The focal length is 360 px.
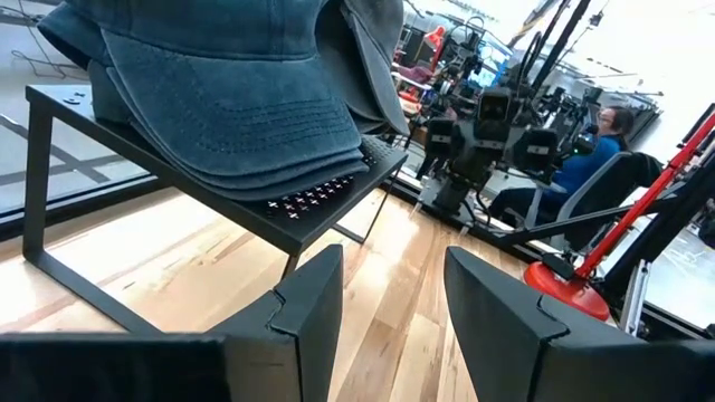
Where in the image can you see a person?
(597, 141)

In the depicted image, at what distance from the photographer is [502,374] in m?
0.07

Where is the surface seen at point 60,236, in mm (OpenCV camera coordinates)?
(-286, 31, 342)

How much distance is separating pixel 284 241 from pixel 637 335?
68.5 cm

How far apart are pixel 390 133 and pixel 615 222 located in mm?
554

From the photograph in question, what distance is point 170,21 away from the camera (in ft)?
0.73

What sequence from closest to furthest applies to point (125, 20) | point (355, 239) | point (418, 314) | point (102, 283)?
point (125, 20)
point (102, 283)
point (418, 314)
point (355, 239)

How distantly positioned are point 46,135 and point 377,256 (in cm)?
38.7

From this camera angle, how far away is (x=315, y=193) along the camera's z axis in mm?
272

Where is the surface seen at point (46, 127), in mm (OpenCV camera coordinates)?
(-234, -57, 267)

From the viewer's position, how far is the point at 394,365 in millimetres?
361

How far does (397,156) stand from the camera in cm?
46.0

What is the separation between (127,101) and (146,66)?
0.98 inches

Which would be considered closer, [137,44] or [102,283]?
[137,44]

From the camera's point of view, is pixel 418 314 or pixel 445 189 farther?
pixel 445 189

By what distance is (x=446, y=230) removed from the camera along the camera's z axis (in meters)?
0.71

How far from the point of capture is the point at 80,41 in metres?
0.23

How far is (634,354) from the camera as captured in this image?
4.0 centimetres
